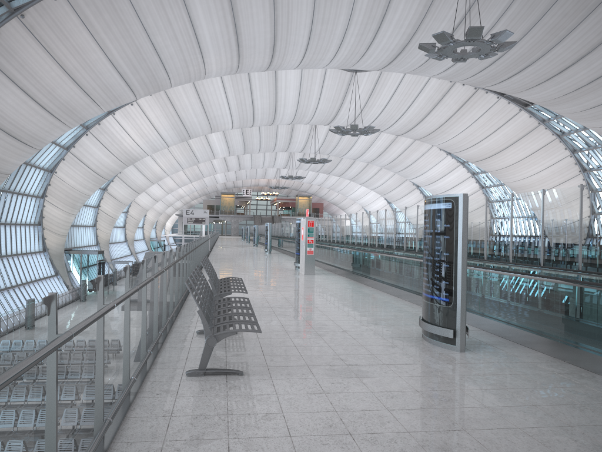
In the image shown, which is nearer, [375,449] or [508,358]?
[375,449]

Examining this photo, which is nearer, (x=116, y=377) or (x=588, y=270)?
(x=116, y=377)

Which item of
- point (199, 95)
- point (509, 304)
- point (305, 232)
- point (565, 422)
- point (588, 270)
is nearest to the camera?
point (565, 422)

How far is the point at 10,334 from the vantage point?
1.99 meters

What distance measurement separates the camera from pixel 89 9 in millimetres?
22748

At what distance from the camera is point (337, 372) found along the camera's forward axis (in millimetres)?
5143

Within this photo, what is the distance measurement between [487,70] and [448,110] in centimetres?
1378

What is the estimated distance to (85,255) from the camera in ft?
162

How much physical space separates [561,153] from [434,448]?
49677 millimetres

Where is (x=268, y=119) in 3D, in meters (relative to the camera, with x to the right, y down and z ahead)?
(-2.94, -9.74, 47.87)

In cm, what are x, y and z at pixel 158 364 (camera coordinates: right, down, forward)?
(-145, 141, 530)

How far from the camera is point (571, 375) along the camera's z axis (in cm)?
525

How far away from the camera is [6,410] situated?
1965 mm

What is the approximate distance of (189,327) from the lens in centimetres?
734

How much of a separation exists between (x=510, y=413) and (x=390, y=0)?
25290 mm

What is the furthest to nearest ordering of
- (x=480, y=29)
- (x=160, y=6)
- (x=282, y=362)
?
(x=160, y=6)
(x=480, y=29)
(x=282, y=362)

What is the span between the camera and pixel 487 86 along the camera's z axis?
1400 inches

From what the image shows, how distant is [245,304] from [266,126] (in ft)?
183

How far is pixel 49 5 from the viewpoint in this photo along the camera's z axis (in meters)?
22.0

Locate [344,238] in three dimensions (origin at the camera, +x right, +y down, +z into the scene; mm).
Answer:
(1958, 539, 23303)

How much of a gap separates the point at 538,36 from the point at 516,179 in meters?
25.7

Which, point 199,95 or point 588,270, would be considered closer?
point 588,270

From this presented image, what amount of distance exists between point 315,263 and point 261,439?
58.7 feet
